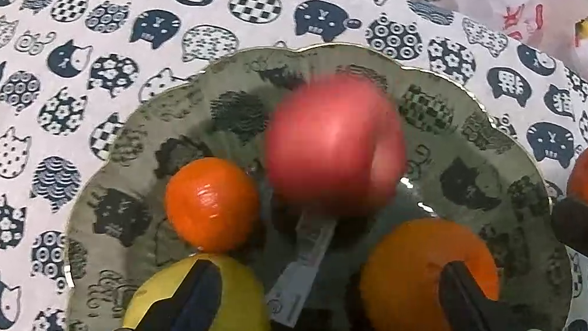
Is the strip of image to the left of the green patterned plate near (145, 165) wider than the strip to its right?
no
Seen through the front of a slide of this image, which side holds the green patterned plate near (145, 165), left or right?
left
